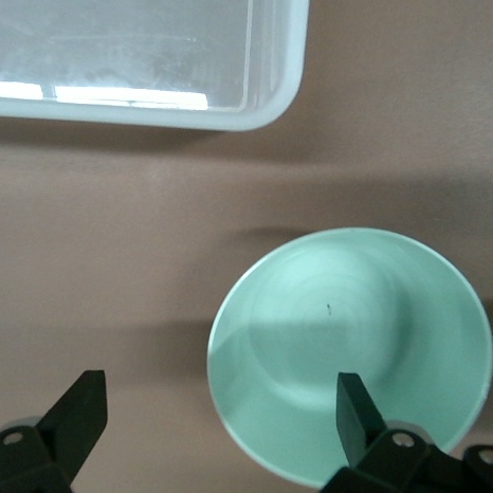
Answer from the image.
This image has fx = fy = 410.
Left or right of the claw is the bowl located at (350, 333)?
Right
How far does the hand have to reach forward to get level with the bowl located at (350, 333)? (in mm)
Approximately 54mm
